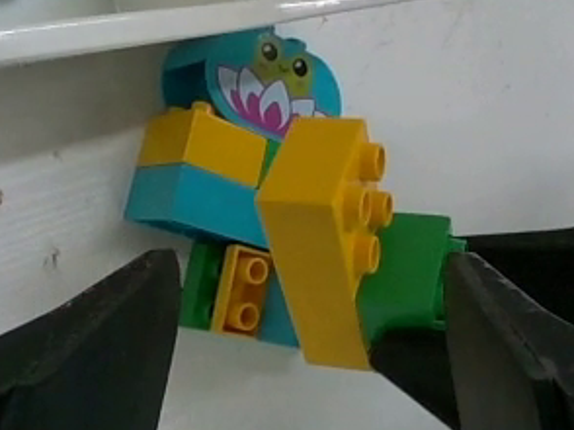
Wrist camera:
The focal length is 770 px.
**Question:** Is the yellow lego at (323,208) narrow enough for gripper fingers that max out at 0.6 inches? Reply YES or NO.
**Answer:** NO

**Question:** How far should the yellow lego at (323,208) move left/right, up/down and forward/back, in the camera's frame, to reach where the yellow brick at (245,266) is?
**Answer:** 1.2 inches to the left, 0.9 inches down, 3.7 inches forward

